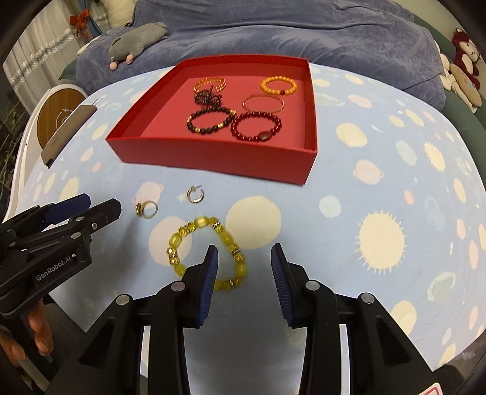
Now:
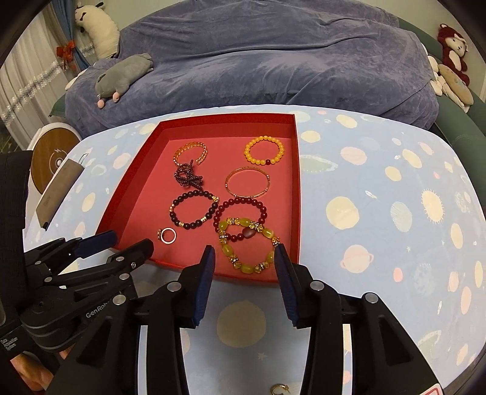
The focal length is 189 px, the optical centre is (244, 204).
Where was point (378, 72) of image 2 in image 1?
[388, 56]
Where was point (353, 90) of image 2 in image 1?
[363, 69]
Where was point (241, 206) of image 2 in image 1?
[257, 119]
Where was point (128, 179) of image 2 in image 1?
[149, 97]
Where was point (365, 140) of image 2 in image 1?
[371, 94]
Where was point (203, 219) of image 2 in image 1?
[220, 125]
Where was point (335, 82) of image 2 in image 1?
[345, 58]
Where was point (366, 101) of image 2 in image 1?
hidden
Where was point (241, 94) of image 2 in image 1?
hidden
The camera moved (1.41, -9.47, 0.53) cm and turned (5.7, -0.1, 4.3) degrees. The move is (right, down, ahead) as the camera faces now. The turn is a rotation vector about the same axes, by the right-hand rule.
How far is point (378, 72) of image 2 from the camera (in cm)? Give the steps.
Match in image 1: (388, 56)
Lens distortion: too large to triangulate
Estimated depth ≈ 56.9 cm
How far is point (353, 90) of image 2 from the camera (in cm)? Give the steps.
Match in image 1: (363, 69)
Lens distortion: too large to triangulate
Estimated depth ≈ 60.5 cm
